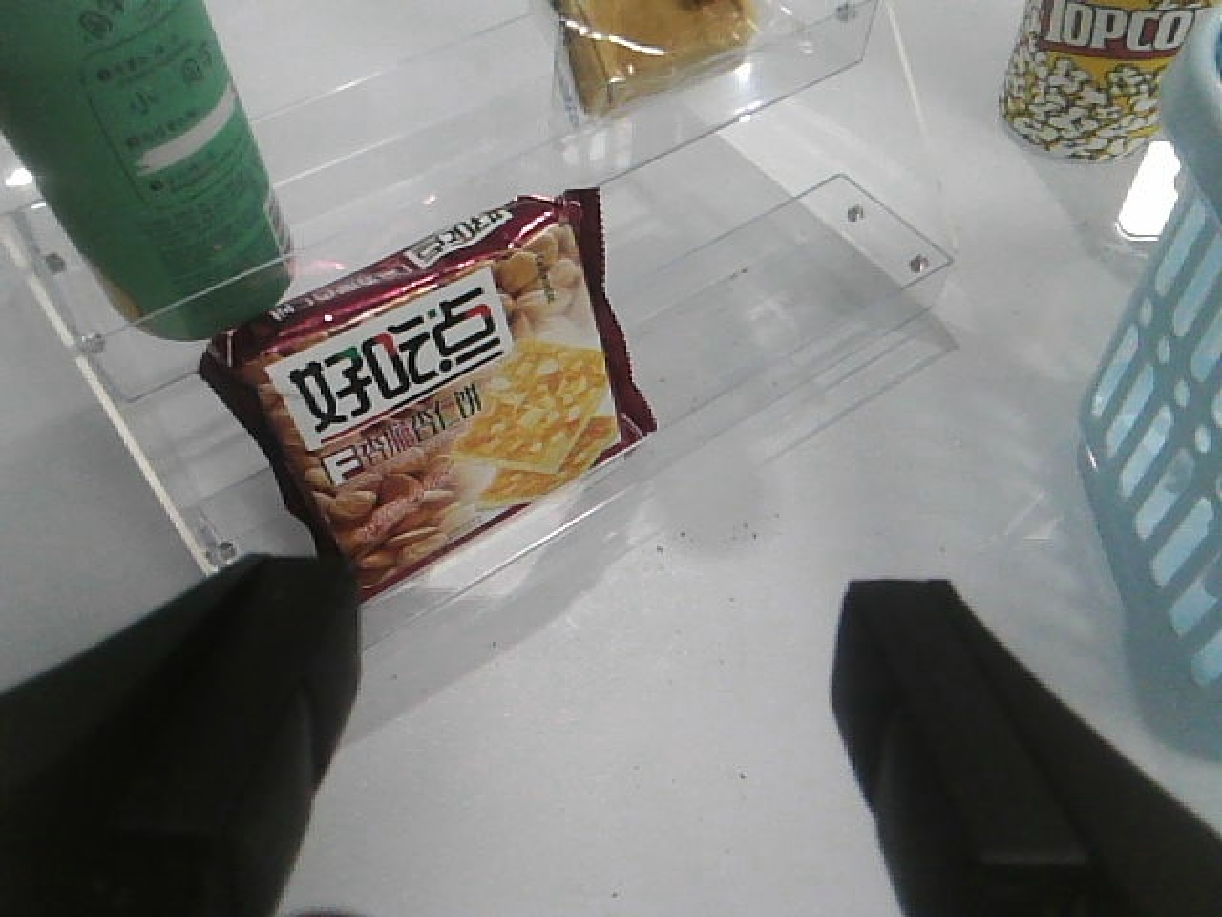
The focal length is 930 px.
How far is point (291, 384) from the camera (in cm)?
29.9
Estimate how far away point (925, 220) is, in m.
0.51
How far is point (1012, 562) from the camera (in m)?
0.39
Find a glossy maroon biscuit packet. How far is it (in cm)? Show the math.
Pixel: (447, 383)
Endpoints: (276, 475), (611, 312)
Apparent size = √((611 - 276)² + (475 - 312)²) = 373 px
Actual size ≈ 13.5 cm
Distance from the camera = focal length × actual size / apparent size = 930 × 13.5 / 373 = 33.7 cm
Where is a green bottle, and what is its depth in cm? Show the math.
Pixel: (121, 109)
Endpoints: (42, 191), (244, 116)
Apparent size = √((244 - 42)² + (191 - 116)²) = 215 px
Actual size ≈ 6.2 cm
Distance from the camera = focal length × actual size / apparent size = 930 × 6.2 / 215 = 26.8 cm
